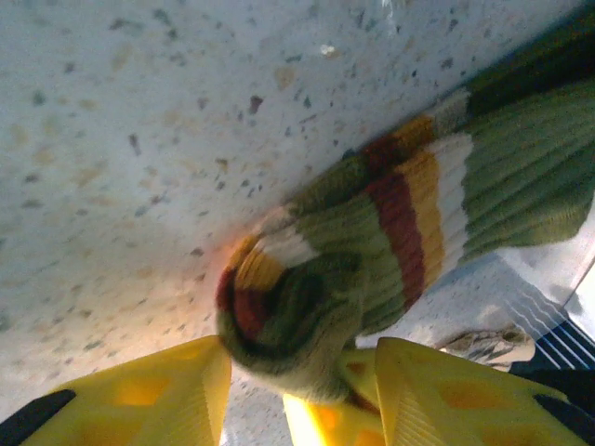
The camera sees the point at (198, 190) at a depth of 6.9 cm.
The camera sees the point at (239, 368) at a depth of 13.3 cm.
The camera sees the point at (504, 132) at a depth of 9.3 cm.
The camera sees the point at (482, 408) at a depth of 5.8 cm.
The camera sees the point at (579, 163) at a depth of 11.2 cm.
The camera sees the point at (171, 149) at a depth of 6.1 cm.
